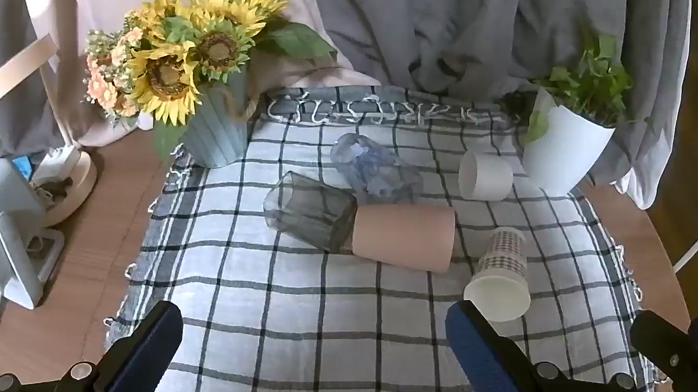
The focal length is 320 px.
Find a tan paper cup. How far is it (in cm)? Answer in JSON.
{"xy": [404, 235], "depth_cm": 32.1}
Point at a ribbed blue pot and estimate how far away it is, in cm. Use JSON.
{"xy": [218, 129], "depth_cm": 42.9}
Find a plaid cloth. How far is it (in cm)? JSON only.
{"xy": [317, 380], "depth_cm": 28.2}
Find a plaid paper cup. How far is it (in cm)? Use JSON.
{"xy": [500, 275], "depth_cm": 27.0}
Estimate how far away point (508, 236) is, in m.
0.317
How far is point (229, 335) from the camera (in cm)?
31.6
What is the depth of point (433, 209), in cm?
32.5
